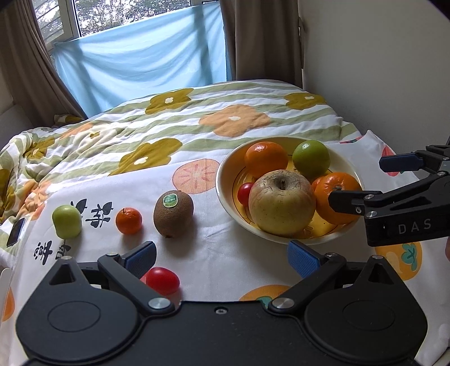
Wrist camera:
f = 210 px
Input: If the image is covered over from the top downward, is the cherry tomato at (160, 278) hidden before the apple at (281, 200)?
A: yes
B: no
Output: B
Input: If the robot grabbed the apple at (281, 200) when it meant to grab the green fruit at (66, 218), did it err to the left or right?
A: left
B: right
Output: B
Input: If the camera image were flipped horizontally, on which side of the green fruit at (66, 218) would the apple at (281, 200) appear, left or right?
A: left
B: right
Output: A
